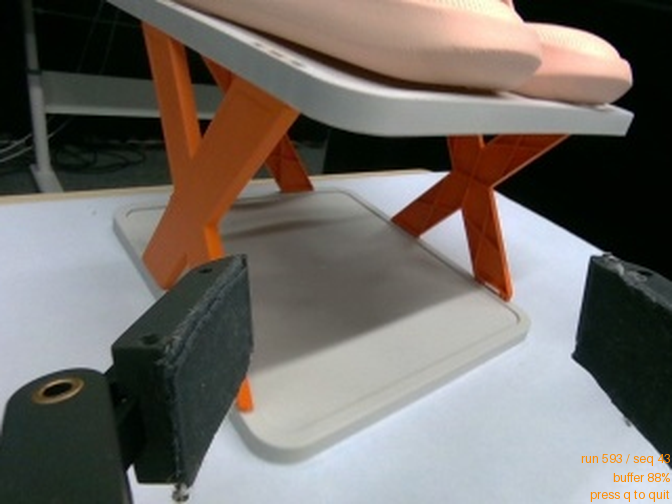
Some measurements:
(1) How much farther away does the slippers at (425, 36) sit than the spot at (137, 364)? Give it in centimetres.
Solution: About 9.0 centimeters.
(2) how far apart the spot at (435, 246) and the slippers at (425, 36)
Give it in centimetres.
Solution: About 31.3 centimeters.
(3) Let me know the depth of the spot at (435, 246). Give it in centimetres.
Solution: About 45.3 centimeters.
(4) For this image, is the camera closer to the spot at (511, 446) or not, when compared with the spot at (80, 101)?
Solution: Yes.
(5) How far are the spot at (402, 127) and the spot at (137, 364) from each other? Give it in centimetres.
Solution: About 10.8 centimeters.
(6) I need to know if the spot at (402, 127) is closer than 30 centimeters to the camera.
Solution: Yes.
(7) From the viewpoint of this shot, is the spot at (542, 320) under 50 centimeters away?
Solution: Yes.
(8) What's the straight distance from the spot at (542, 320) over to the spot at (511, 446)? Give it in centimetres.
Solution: About 15.3 centimeters.
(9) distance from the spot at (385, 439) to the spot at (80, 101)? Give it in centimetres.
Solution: About 194.9 centimeters.
